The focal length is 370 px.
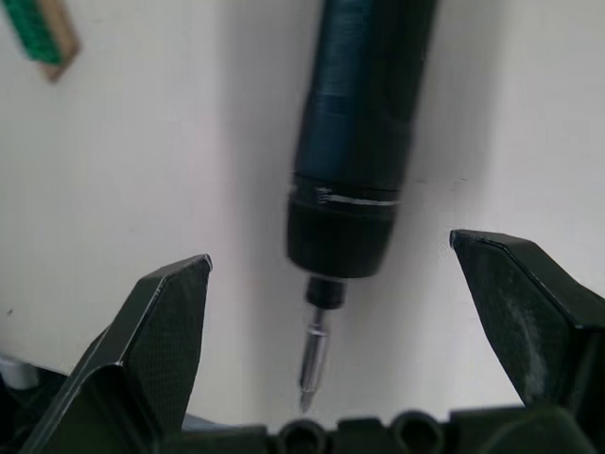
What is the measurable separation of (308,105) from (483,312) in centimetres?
8.1

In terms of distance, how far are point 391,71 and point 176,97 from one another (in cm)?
10.1

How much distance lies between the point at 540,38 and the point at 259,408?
0.643 ft

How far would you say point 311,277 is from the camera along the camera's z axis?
0.134 meters

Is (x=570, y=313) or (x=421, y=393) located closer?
(x=570, y=313)

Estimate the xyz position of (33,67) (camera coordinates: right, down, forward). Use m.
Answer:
(-0.134, -0.078, 0.182)

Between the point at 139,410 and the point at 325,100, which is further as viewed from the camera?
the point at 325,100

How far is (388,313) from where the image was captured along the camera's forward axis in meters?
0.146

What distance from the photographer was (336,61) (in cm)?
11.3

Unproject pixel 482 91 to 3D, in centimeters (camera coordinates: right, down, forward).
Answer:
(6.3, -4.6, 12.8)

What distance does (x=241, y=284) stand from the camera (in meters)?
0.174

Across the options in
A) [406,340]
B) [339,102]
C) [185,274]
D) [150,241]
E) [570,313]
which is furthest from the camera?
[150,241]

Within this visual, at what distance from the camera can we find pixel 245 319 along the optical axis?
17.7 cm

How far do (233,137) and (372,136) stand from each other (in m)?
0.071

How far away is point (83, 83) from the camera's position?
176mm

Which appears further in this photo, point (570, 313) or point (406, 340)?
point (406, 340)

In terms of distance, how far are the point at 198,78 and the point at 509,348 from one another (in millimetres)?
150

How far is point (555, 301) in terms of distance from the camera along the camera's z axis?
0.063 m

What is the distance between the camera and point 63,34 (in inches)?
6.73

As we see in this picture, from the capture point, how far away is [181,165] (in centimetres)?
17.1

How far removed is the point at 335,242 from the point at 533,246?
5.8cm

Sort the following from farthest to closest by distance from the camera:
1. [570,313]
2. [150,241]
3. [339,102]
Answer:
[150,241] → [339,102] → [570,313]

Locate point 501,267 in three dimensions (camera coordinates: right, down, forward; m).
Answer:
(0.043, 0.009, 0.078)
